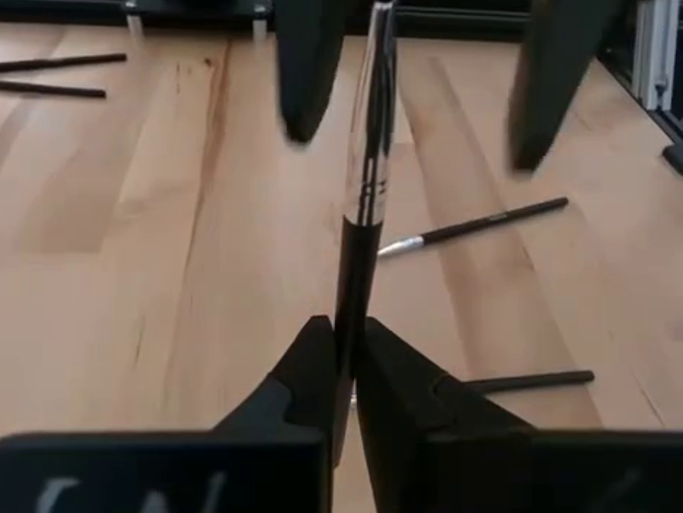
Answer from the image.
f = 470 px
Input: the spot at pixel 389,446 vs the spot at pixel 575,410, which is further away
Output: The spot at pixel 575,410.
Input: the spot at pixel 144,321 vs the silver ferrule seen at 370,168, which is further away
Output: The spot at pixel 144,321.
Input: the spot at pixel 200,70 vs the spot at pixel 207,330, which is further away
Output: The spot at pixel 200,70.
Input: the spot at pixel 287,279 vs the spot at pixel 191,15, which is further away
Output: The spot at pixel 191,15.
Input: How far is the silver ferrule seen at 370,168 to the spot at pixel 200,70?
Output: 33.4 centimeters.
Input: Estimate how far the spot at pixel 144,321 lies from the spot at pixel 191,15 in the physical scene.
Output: 29.8 centimeters.
